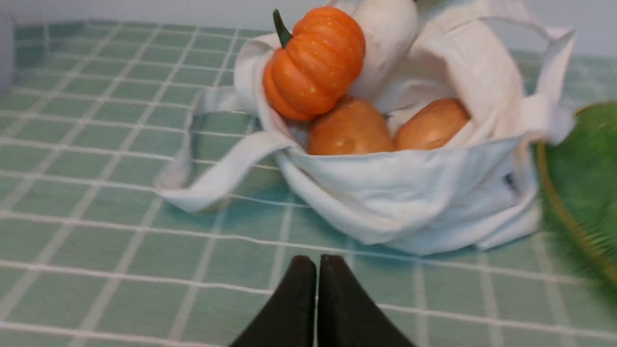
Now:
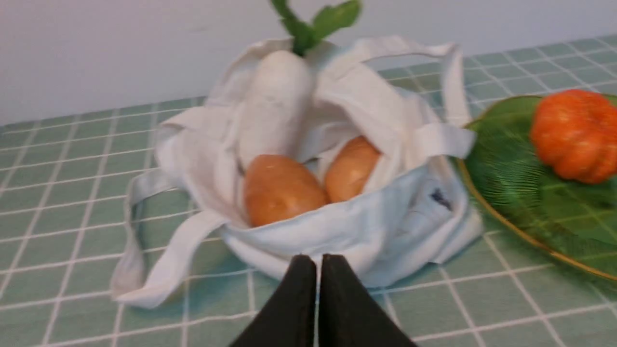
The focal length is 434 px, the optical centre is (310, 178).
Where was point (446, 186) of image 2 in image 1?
[519, 173]
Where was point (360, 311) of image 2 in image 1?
on the gripper
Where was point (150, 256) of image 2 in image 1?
[198, 166]
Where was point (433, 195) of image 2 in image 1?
[505, 177]
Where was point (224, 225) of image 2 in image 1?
[288, 148]
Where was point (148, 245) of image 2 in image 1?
[199, 156]
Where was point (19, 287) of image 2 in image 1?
[67, 161]
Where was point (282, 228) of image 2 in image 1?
[349, 164]
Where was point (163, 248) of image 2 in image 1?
[211, 162]
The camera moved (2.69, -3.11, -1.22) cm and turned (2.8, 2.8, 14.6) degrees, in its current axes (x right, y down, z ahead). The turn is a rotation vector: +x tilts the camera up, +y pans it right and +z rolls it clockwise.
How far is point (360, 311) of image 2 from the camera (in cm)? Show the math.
Match in image 1: it moves with the camera, so can't triangulate
Depth by eye: about 8.5 cm
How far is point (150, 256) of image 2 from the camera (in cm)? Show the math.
Match in image 1: (198, 166)
Lens distortion: small
Corrected for the turn = (198, 166) rotated by (-2.8, -2.8, -14.6) degrees = (178, 219)
Shift in y = 219 - 256 = -37 px
Pixels from centre = 219 - 178 = 41 px
Depth = (focal length * move down - pixels from centre * move ahead) / shift = (434 * (-3.11) - 41 * (-1.22)) / (-37) = (-1349.74 - (-50.02)) / (-37) = -1299.72 / (-37) = 35.1 cm
